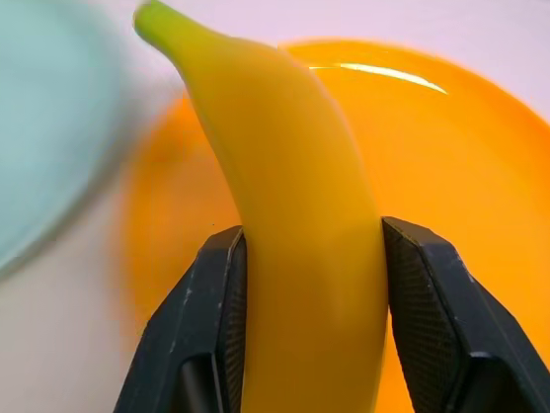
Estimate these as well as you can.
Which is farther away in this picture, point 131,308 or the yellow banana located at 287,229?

Point 131,308.

